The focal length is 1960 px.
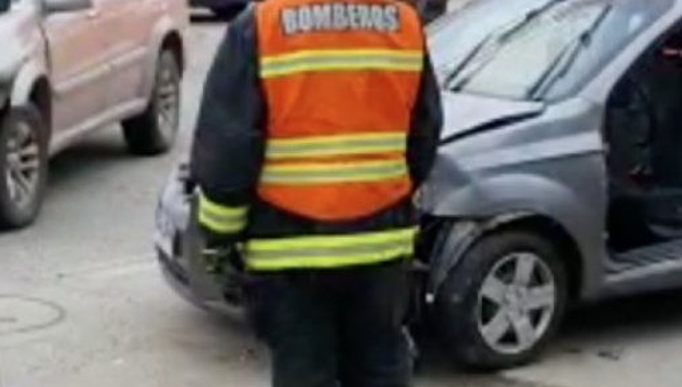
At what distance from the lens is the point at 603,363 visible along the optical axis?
7543 millimetres

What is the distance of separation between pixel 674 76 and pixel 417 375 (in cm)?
199

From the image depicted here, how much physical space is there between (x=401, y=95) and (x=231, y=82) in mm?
476

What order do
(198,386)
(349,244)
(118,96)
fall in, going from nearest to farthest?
(349,244)
(198,386)
(118,96)

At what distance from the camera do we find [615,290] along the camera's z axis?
758cm

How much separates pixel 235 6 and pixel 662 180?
13401mm

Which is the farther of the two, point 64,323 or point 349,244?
point 64,323

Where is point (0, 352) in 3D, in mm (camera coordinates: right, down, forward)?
(-1324, 620, 7611)

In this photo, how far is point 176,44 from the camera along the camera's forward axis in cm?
1234

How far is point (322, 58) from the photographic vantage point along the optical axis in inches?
199

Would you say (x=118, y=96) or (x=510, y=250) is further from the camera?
(x=118, y=96)

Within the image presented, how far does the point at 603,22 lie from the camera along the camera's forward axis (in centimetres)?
780

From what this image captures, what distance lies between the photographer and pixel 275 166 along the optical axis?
16.8 feet

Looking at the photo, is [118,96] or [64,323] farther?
[118,96]

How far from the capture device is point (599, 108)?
7.49 metres

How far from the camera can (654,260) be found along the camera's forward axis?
7677 millimetres

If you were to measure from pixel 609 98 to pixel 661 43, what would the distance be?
31 centimetres

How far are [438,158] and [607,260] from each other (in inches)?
34.4

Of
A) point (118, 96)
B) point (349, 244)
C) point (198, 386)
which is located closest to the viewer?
point (349, 244)

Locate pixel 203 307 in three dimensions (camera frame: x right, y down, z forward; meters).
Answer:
(-0.53, 0.44, 7.59)

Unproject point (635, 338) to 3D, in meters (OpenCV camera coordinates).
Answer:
(1.19, 0.59, 7.93)

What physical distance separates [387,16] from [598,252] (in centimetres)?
256

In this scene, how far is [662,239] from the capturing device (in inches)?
309
